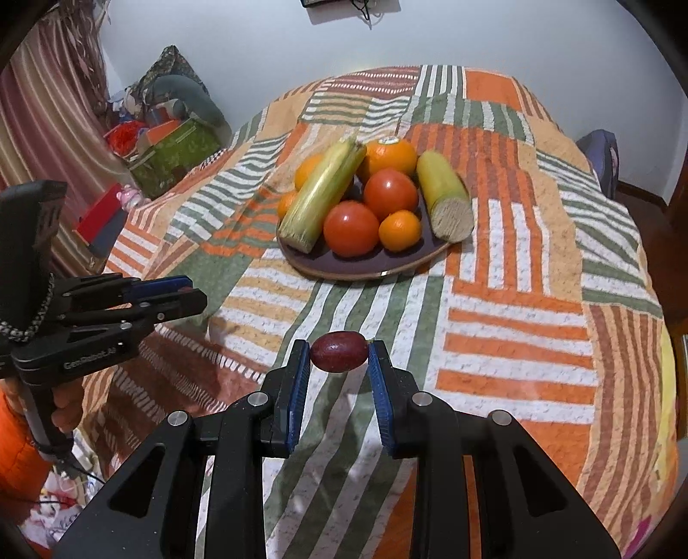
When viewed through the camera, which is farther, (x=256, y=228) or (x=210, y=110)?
(x=210, y=110)

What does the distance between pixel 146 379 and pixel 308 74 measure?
54.96 inches

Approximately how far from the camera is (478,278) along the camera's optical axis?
178 mm

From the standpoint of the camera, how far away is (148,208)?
34.8 centimetres

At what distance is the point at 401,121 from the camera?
0.349 metres

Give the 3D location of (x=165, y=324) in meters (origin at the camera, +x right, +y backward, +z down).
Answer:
(-0.180, -0.236, 0.041)

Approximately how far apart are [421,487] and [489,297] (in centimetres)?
15.5

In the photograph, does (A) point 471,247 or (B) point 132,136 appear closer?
(A) point 471,247

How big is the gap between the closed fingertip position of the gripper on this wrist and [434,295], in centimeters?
8.7

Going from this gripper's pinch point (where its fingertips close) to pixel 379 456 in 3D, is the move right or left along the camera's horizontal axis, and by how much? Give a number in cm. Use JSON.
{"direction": "right", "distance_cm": 2.2}

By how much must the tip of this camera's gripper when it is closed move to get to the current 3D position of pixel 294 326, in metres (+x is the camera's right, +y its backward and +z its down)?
(-0.032, -0.065, -0.006)

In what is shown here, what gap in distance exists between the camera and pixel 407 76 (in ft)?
1.399

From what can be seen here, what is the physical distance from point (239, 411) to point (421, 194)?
24.6 centimetres

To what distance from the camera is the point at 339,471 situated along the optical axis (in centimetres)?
11.8

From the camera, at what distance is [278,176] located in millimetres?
337

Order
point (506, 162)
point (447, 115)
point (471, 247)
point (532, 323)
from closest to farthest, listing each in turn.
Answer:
point (532, 323)
point (471, 247)
point (506, 162)
point (447, 115)

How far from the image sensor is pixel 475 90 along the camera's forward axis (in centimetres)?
35.6

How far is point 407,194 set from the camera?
204mm

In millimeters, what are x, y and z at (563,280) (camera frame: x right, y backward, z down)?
(179, -153, -4)

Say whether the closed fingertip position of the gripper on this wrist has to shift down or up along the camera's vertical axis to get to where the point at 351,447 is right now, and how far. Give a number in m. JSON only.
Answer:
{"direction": "down", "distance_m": 0.053}

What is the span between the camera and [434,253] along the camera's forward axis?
7.20 inches

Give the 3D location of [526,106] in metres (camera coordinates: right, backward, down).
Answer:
(0.364, -0.322, -0.343)

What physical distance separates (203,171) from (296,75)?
99.3 centimetres

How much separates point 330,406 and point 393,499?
0.224 feet

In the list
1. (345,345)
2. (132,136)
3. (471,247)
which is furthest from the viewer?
(132,136)

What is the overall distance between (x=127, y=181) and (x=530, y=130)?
1.889 m

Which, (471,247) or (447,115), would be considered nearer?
(471,247)
